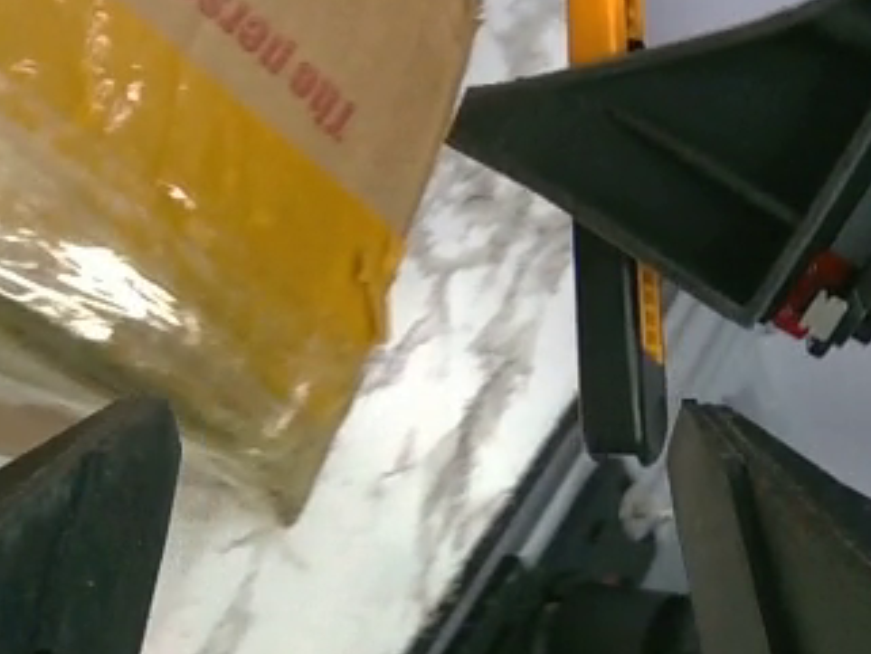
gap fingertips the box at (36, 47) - 8.2 cm
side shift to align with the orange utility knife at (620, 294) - 4.2 cm right
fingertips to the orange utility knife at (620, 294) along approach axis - 8.0 cm
